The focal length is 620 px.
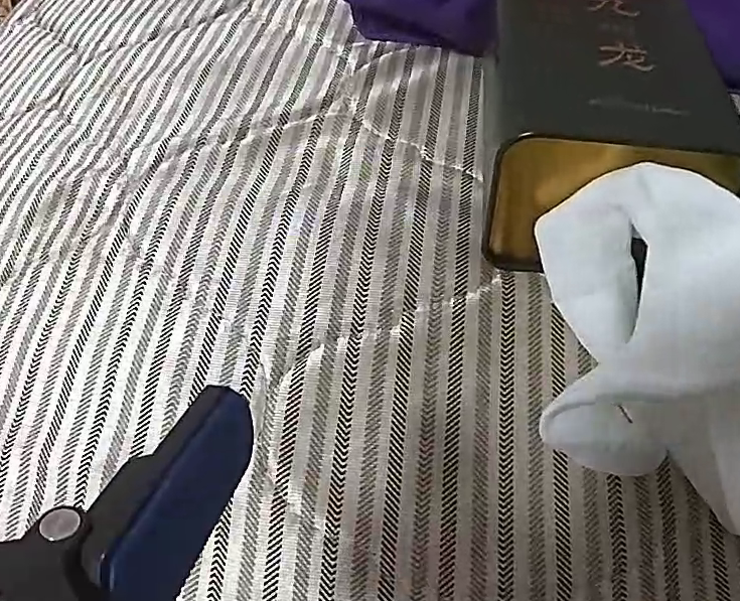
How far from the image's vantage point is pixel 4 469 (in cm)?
17.7

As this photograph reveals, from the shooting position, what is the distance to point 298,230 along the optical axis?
0.22 m

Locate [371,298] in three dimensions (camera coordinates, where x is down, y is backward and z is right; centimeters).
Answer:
(-0.1, -20.3, 0.0)

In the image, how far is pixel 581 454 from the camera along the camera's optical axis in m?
0.15

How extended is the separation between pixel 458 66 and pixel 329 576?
219mm

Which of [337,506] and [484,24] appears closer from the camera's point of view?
[337,506]

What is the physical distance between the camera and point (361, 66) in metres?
0.27

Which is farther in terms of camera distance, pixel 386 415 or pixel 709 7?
pixel 709 7

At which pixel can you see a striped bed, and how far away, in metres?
[161, 173], 0.240 metres

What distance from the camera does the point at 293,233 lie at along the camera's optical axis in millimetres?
220

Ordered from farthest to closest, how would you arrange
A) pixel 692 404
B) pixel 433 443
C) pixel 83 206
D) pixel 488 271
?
pixel 83 206
pixel 488 271
pixel 433 443
pixel 692 404

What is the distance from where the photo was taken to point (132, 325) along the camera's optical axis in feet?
0.67

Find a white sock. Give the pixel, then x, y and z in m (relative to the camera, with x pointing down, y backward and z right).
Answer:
(662, 324), at (0.007, -0.140, 0.071)

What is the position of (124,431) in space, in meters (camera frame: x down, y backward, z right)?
(0.043, -0.185, -0.080)

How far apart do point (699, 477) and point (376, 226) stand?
13.5 cm

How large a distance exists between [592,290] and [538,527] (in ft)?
0.23

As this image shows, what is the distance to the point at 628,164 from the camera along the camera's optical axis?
158mm

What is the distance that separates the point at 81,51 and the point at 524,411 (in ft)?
0.95

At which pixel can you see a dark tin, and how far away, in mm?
[605,93], 162 mm

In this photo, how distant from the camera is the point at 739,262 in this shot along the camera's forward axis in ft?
0.43
